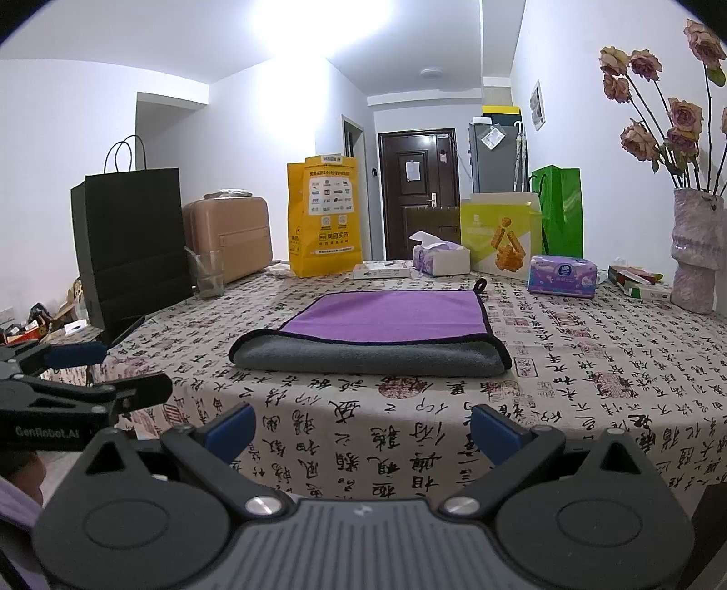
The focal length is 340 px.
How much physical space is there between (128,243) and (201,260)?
183 mm

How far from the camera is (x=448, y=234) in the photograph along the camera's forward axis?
57.70 inches

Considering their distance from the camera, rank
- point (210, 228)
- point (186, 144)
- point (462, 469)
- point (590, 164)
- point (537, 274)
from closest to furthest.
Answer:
point (462, 469) < point (537, 274) < point (210, 228) < point (590, 164) < point (186, 144)

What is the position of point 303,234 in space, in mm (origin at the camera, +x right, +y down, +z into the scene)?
(-154, -230, 810)

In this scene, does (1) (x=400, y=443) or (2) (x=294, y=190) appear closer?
(1) (x=400, y=443)

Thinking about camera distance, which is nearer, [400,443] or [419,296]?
[400,443]

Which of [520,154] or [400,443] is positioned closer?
[400,443]

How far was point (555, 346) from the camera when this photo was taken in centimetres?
35.8

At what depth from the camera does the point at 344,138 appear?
138.94 inches

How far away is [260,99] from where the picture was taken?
2788 mm

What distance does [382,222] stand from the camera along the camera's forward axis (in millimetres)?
5005

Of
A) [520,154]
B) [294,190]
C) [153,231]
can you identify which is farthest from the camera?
[520,154]

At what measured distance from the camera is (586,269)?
0.513 metres

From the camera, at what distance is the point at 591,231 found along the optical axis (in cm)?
130.2

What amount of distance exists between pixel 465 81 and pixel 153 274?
4.612 meters

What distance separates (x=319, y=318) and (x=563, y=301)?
1.382 ft

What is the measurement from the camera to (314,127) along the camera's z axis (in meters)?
2.831

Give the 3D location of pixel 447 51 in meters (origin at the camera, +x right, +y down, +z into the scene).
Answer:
(0.884, -2.974, 2.654)

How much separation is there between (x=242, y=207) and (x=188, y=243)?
0.190 m

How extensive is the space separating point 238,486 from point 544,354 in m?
0.360

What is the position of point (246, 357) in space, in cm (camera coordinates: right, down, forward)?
(-12.9, 3.3, 35.2)

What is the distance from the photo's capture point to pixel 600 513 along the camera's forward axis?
0.044m

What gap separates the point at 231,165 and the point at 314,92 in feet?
3.810
